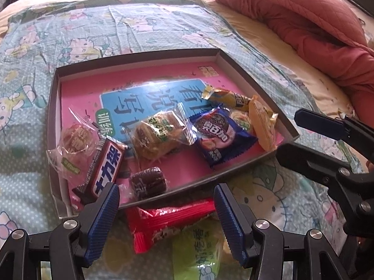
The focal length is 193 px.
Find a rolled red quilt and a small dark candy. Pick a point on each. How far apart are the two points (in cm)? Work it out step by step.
Rolled red quilt: at (313, 17), depth ≈ 44.0 cm
Small dark candy: at (148, 183), depth ≈ 16.6 cm
Gap across the image ≈ 71.4 cm
Depth gap = 44.0 - 16.6 = 27.4 cm
Distance = √(gap across the image² + depth gap²) = √(71.4² + 27.4²) = 76.5 cm
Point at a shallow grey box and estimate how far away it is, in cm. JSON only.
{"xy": [138, 56], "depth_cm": 29.5}
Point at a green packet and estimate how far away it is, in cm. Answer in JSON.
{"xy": [197, 260], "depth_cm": 15.2}
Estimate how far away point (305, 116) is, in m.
0.15
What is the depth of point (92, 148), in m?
0.18
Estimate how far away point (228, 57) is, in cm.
32.8
